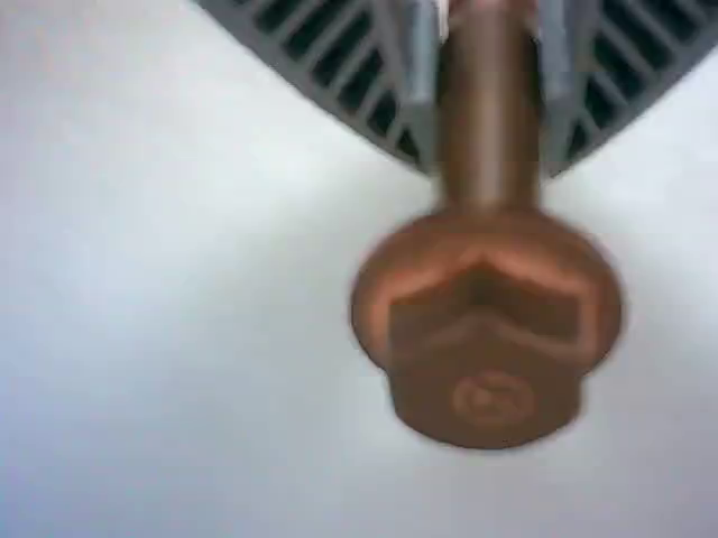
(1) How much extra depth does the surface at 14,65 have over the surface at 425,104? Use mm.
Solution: About 50 mm further away.
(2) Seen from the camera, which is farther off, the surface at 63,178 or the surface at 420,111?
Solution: The surface at 63,178.
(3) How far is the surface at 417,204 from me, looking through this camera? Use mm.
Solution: 130 mm, roughly.
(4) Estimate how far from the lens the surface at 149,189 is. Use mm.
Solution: The surface at 149,189 sits about 143 mm away.
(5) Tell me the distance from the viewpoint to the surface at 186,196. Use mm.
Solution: That's 142 mm.
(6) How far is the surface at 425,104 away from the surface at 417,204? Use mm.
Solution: Approximately 53 mm.
